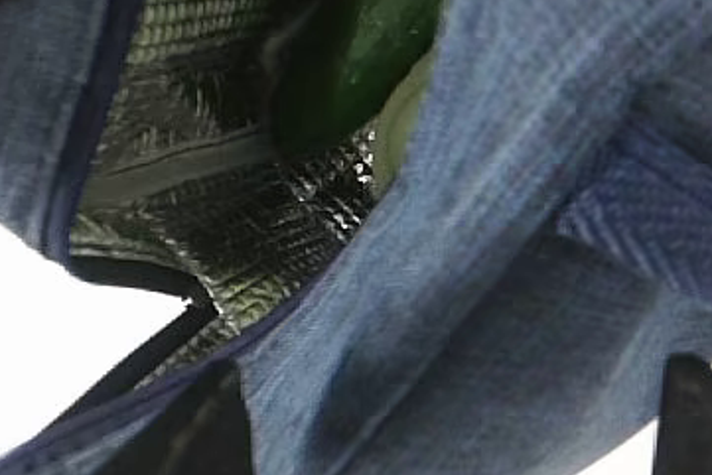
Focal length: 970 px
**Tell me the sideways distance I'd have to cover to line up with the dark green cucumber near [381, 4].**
Left by 1.3cm.

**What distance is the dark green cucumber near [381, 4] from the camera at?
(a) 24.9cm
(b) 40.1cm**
(a)

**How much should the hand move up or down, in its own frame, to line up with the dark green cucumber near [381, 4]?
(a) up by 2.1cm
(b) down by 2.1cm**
(a)

